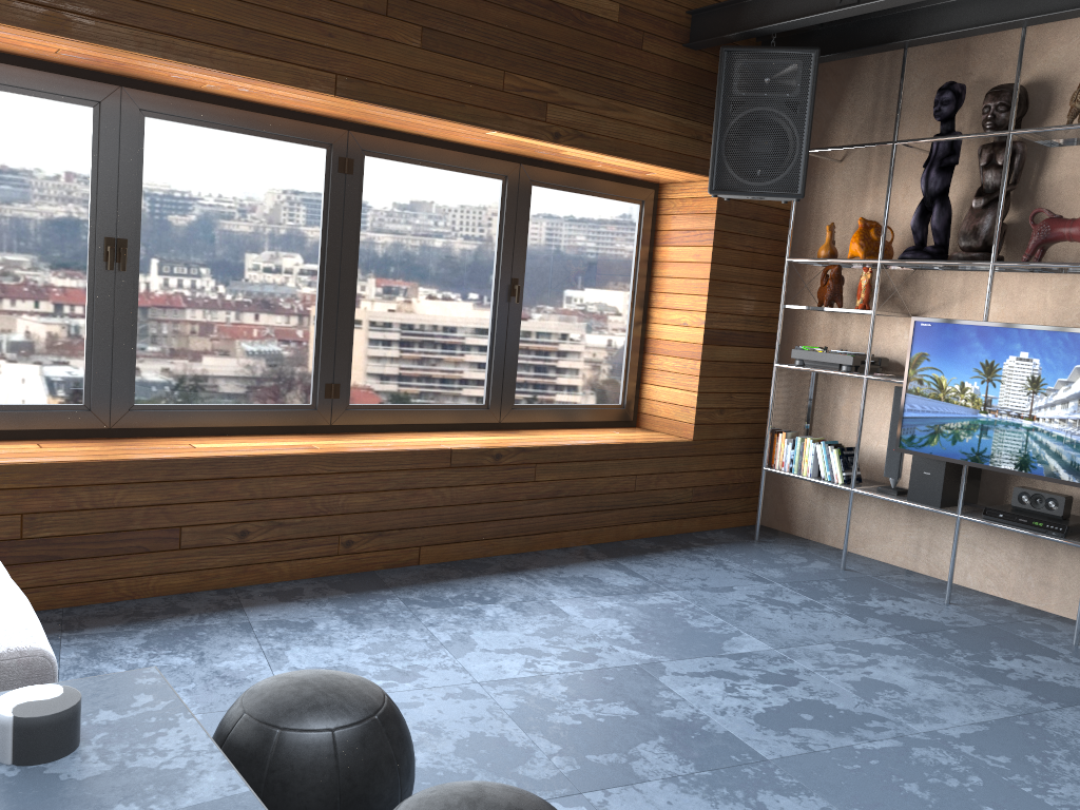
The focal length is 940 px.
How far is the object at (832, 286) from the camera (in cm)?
499.8
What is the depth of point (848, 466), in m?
4.827
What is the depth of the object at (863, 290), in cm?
484.3
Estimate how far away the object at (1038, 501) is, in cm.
413.4
